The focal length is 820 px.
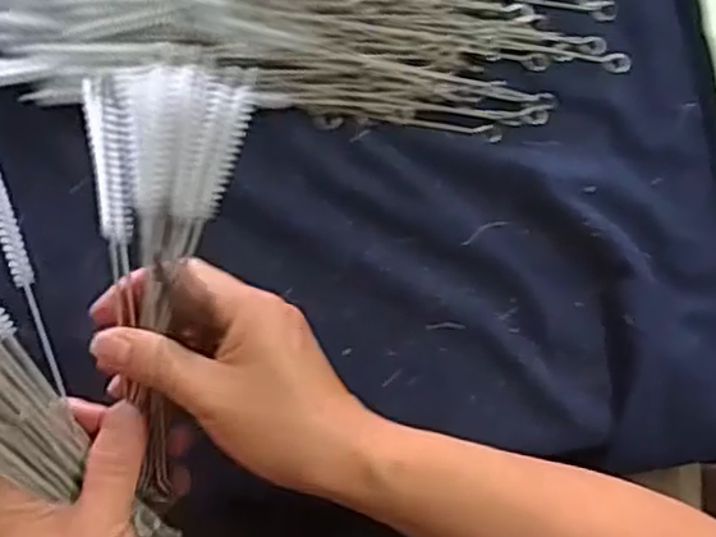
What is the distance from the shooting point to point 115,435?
0.36 meters

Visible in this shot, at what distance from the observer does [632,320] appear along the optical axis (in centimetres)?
41.8

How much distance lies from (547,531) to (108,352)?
19.3 cm

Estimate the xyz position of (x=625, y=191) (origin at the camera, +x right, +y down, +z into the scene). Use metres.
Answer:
(0.145, -0.042, 0.436)

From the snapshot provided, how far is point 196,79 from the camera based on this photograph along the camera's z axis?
0.32 m

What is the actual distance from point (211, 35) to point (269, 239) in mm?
105

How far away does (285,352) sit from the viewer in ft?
1.11

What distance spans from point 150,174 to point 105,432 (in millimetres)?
114

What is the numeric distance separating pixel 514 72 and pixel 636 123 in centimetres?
7.4

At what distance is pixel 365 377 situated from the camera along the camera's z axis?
0.43m

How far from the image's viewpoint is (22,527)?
1.117ft

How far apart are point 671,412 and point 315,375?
0.20m

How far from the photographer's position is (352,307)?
43.1cm

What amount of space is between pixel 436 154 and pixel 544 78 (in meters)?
0.07

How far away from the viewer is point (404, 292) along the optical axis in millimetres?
433

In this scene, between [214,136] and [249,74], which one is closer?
[214,136]

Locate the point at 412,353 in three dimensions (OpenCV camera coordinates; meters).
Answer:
(0.029, 0.045, 0.430)

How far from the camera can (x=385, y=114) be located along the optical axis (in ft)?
1.47

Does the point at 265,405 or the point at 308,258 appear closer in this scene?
the point at 265,405

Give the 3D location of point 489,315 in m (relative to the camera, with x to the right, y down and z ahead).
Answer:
(0.070, 0.025, 0.429)
